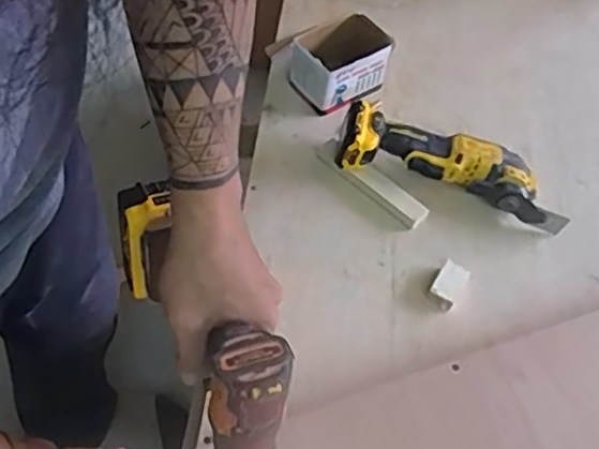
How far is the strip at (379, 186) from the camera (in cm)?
93.9
